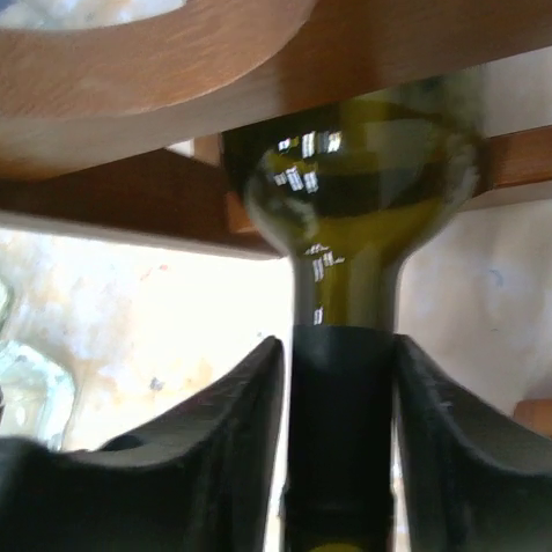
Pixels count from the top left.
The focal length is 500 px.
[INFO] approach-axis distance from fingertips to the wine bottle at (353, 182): 13 millimeters
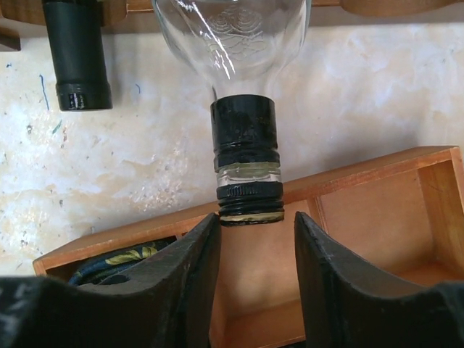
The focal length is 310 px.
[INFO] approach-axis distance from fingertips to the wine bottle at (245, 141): 12 millimeters
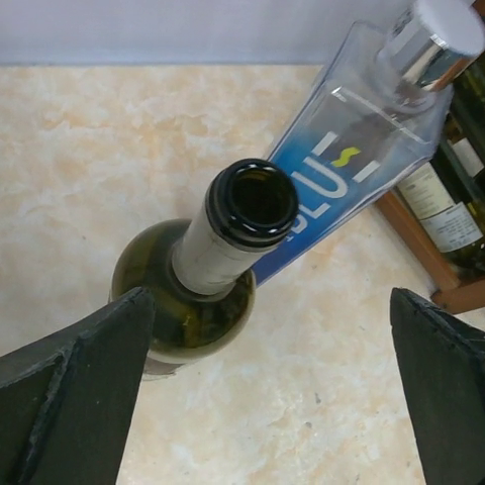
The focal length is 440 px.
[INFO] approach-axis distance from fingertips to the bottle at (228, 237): 5 millimeters
